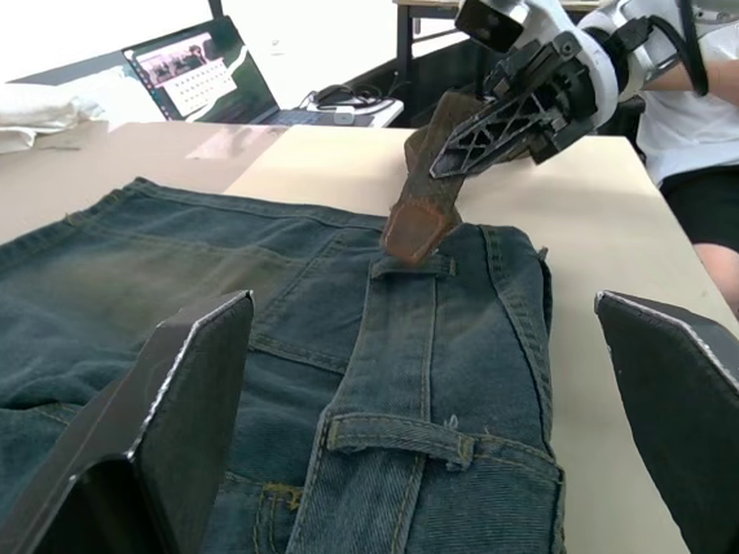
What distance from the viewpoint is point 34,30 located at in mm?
894

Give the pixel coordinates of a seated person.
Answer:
(737, 83)

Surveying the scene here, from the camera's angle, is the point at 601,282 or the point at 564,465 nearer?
the point at 564,465

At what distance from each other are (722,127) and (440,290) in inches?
37.96

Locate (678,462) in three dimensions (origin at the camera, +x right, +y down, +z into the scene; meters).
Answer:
(0.046, 0.028, 0.074)

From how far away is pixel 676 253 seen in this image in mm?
343

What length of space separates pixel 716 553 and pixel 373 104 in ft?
3.952

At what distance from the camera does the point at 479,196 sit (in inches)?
17.38

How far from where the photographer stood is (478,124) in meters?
0.311

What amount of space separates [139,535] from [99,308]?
0.292 m

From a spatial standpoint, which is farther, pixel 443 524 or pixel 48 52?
pixel 48 52

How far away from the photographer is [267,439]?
0.722 feet

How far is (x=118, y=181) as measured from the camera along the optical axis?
0.512 m

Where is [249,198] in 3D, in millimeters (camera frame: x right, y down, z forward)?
(-106, -69, 451)

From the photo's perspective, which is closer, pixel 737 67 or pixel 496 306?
pixel 496 306

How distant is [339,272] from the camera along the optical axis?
1.119 feet

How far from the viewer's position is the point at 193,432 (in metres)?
0.072

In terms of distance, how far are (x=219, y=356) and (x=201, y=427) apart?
0.041 feet
